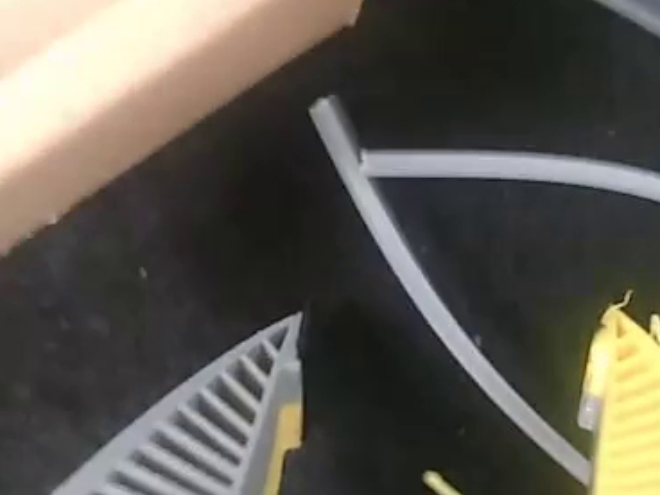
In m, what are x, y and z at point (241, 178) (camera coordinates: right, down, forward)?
(-0.015, -0.012, 0.142)

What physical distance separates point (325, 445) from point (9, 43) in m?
0.087

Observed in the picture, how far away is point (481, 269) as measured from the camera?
141 millimetres

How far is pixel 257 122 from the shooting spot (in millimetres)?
141

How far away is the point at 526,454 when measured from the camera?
0.468 feet

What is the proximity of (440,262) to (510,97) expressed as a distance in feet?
0.102

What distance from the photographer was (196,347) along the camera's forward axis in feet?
0.472

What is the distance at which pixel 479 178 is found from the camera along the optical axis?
0.140 metres

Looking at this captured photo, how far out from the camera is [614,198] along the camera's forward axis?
0.457 ft

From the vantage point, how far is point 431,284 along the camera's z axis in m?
0.141

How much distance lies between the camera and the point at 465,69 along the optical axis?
13.9 centimetres

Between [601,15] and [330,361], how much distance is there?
7.6cm

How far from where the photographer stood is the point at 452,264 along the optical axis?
14.1cm

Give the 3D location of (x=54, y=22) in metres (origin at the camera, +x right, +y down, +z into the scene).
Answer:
(-0.047, -0.038, 0.143)

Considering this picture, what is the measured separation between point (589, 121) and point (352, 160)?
4.2cm

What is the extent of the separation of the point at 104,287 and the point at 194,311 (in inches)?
0.61

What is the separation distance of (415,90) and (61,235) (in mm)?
65

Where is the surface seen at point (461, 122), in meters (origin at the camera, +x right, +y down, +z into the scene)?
(0.023, -0.022, 0.139)
